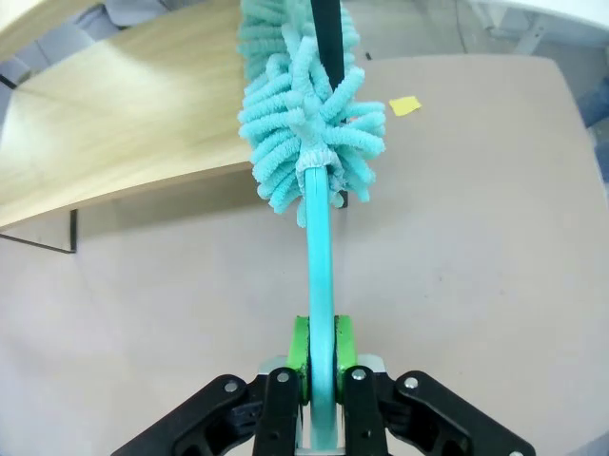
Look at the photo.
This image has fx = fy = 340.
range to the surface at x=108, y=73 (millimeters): 285
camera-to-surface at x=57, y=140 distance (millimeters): 279
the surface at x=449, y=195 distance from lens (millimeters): 386
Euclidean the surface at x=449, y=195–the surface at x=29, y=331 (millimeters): 660
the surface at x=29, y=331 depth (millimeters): 421
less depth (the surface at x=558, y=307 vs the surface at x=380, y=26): surface at x=558, y=307
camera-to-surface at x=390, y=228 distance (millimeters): 388
